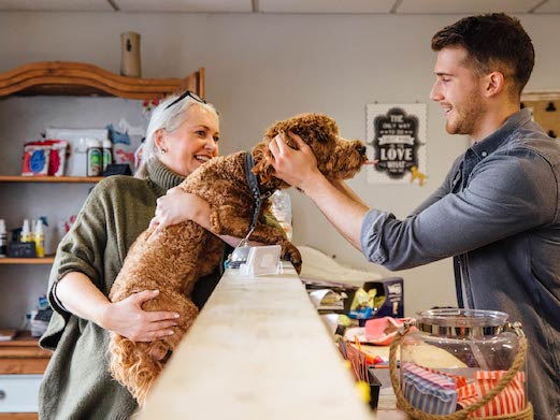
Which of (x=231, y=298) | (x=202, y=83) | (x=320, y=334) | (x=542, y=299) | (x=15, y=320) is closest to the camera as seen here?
(x=320, y=334)

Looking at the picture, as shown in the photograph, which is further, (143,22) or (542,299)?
(143,22)

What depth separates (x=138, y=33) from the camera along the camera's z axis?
3.72 metres

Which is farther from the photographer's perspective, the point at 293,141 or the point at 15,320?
the point at 15,320

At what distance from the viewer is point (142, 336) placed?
1294mm

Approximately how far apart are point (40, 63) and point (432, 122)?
2497mm

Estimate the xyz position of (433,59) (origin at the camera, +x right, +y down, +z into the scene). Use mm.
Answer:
(1028, -1007, 3895)

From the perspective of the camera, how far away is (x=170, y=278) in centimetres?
143

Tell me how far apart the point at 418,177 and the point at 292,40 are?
125cm

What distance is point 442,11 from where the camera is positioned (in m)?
3.87

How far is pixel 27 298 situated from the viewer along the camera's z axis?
375cm

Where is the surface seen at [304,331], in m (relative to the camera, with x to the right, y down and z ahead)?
(0.03, 0.12, 0.59)

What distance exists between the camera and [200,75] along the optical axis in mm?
3144

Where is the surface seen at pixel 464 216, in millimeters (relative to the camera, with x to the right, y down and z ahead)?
(399, 14, 1258)

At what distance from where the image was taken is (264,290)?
0.91 metres

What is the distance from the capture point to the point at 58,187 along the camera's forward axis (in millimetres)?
3780

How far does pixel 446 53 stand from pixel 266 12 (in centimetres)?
255

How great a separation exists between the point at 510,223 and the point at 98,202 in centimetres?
109

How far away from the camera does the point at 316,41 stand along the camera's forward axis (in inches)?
154

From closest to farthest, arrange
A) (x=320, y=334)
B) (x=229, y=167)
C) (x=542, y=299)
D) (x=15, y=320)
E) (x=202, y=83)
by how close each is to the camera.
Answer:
(x=320, y=334), (x=542, y=299), (x=229, y=167), (x=202, y=83), (x=15, y=320)

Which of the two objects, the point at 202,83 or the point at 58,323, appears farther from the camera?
the point at 202,83

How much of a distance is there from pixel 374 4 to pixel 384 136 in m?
0.85

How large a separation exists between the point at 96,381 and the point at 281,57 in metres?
2.84
